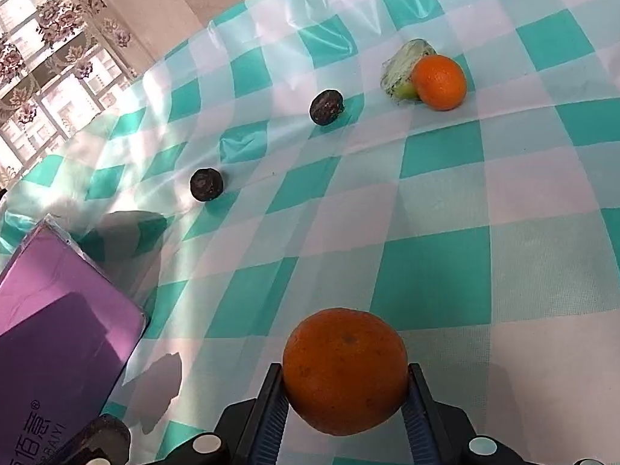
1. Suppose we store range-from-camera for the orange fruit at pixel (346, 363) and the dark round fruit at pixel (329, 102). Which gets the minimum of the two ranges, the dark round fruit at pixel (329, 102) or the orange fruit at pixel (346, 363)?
the orange fruit
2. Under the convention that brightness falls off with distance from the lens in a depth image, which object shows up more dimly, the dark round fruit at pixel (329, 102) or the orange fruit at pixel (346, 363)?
the dark round fruit
